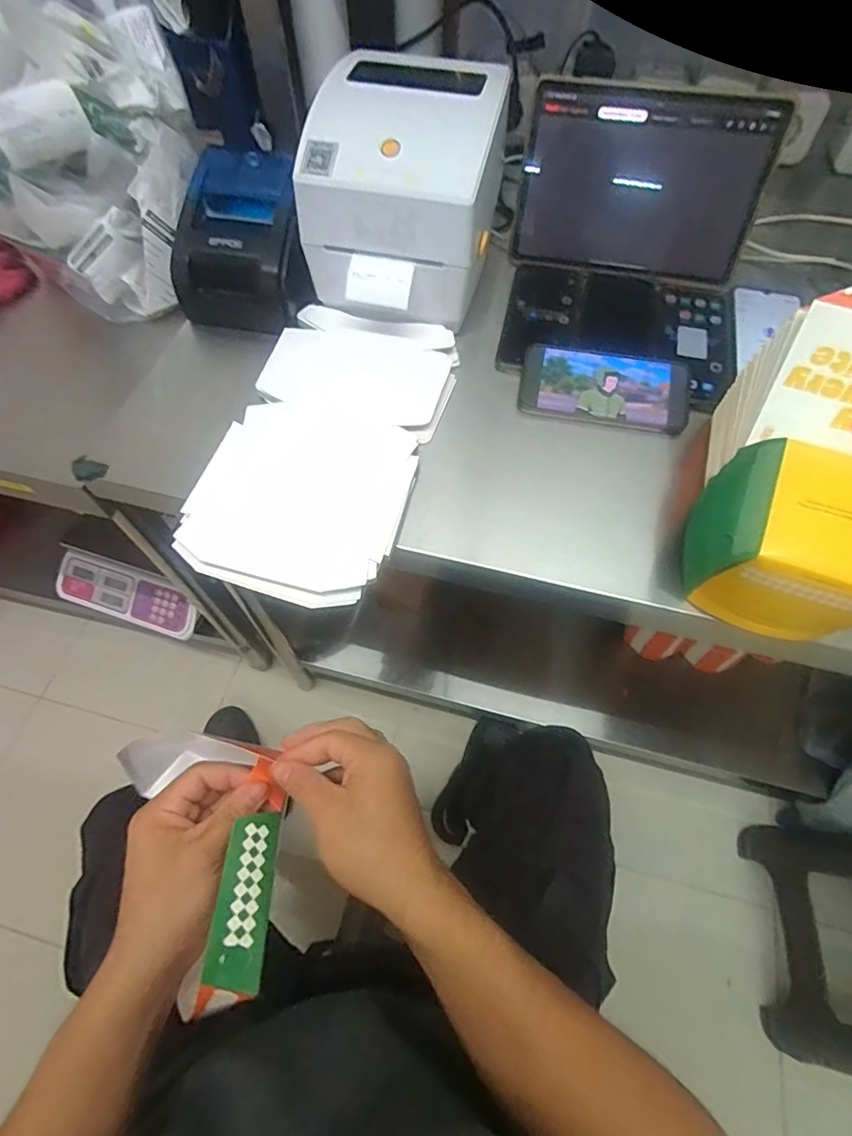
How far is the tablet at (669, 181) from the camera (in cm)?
57.0
